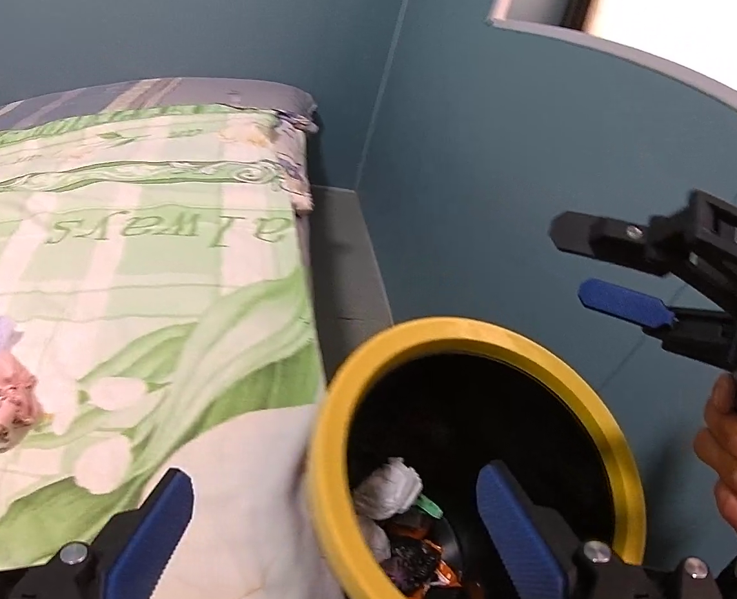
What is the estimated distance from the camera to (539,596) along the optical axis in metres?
0.063

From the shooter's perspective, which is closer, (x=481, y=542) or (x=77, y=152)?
(x=481, y=542)

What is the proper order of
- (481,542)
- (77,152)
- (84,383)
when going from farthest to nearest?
(77,152)
(481,542)
(84,383)

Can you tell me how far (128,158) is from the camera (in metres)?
0.588

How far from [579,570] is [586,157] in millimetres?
553

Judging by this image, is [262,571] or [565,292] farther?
[565,292]

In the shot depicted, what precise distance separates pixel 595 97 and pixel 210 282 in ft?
1.839

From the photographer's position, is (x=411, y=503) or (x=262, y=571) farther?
(x=411, y=503)

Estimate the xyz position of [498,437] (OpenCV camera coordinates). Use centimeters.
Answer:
(13.2, 13.3, 36.3)

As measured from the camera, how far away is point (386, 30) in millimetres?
1342

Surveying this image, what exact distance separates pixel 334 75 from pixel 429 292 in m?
1.073

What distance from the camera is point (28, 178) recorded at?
501 millimetres

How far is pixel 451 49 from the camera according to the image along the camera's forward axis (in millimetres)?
900

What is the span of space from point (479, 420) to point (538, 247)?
0.329 meters

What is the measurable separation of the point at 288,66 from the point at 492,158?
109.8 cm

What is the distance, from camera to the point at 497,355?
335mm

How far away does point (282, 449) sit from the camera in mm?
274

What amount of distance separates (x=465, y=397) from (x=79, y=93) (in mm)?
1685

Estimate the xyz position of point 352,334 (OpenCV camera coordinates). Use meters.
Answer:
(-0.043, 0.095, 1.077)

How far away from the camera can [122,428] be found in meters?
0.246

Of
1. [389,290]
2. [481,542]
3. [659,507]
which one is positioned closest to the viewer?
[659,507]

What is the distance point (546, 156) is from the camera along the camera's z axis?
56.1 cm

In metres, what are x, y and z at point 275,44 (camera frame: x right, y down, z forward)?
(-0.333, -1.035, 1.320)
